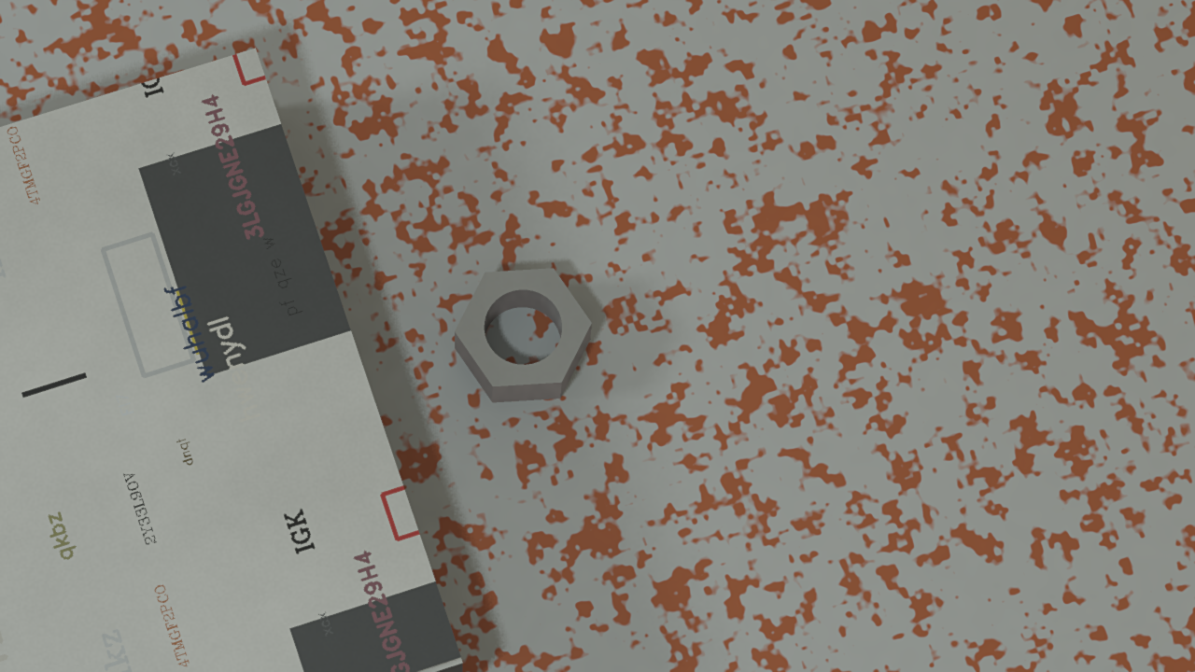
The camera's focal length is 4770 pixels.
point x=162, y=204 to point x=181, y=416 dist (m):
0.05
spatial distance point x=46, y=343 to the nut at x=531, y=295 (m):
0.11
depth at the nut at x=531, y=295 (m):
1.03
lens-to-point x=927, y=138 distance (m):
1.05
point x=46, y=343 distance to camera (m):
1.00
